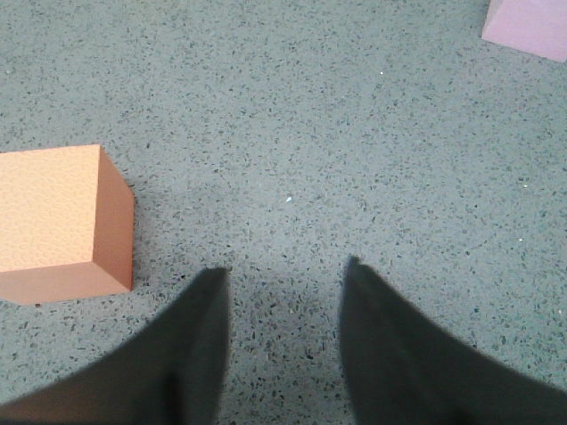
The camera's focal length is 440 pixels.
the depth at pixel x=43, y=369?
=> 9.1 inches.
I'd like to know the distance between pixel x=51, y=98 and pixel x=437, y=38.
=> 11.1 inches.
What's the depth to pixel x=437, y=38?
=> 12.9 inches.
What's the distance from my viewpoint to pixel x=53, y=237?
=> 7.7 inches.
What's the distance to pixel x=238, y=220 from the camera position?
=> 10.5 inches.
